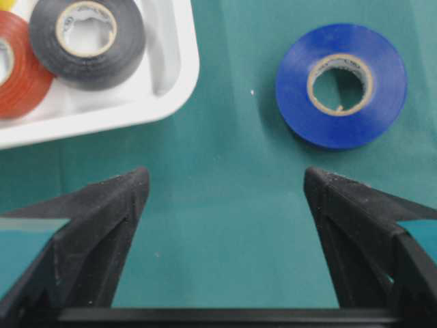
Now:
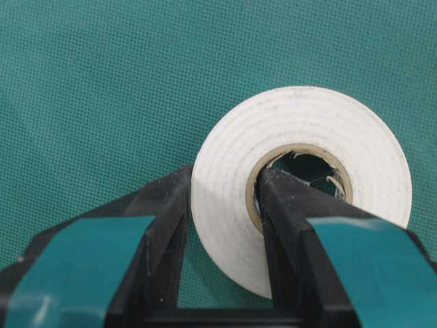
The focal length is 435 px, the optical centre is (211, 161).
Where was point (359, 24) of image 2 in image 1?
out of view
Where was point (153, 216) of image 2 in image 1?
on the gripper
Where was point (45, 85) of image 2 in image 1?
out of view
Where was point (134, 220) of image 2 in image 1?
on the gripper
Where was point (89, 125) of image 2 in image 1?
out of view
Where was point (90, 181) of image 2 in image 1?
out of view
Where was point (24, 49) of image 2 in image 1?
out of view
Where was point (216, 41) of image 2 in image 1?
out of view
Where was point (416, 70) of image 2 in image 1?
out of view
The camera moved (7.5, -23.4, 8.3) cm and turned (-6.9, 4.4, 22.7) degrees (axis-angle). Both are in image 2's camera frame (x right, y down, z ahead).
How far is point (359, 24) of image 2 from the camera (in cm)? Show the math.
Same point in image 1: out of view, so can't triangulate
Depth ≈ 16.0 cm
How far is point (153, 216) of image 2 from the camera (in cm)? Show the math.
Same point in image 1: it moves with the camera, so can't triangulate
Depth ≈ 10.1 cm
